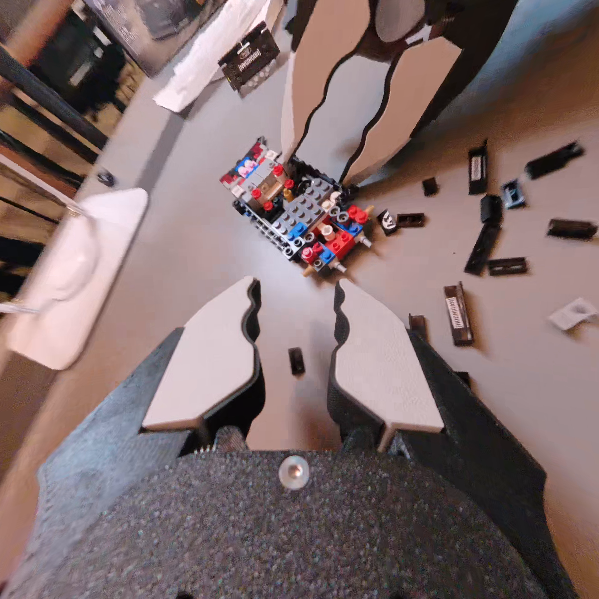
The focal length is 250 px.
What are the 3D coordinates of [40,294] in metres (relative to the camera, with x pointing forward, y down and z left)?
(0.326, -0.006, 0.336)

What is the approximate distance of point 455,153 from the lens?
16.6cm

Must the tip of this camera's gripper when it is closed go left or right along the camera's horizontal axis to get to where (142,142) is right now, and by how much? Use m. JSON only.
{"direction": "left", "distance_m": 0.231}

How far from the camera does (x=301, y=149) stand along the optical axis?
0.228 metres

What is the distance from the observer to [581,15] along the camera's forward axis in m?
0.160

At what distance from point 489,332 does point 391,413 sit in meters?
0.098

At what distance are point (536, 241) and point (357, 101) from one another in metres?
0.181

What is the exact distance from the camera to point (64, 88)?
1418 millimetres

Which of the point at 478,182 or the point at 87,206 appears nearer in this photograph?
the point at 478,182

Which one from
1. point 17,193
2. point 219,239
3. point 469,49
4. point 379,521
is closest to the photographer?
point 379,521

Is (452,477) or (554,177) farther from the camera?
(554,177)

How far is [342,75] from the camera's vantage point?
23.6 centimetres

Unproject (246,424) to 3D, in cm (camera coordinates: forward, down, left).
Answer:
(7.5, 3.7, 1.6)

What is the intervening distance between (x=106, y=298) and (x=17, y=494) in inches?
7.45

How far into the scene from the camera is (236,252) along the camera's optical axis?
22.0cm

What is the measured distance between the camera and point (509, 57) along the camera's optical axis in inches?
6.75

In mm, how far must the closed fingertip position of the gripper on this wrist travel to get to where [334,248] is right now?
38

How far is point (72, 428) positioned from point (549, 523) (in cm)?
33.3

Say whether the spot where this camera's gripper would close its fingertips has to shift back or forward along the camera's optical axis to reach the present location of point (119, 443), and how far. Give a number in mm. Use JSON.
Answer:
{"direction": "back", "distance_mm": 87}

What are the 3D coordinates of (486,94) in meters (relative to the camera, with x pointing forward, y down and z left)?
(0.170, -0.139, -0.127)

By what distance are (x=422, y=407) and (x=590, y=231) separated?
5.29 inches

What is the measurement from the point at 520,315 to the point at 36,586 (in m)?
0.177

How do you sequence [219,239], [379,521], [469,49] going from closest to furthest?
[379,521]
[469,49]
[219,239]

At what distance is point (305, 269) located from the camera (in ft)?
0.556

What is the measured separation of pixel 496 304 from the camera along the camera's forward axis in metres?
0.131

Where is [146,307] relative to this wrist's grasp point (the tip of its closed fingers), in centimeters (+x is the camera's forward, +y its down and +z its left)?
(10.1, 1.7, 14.8)

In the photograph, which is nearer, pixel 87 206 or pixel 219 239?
pixel 219 239
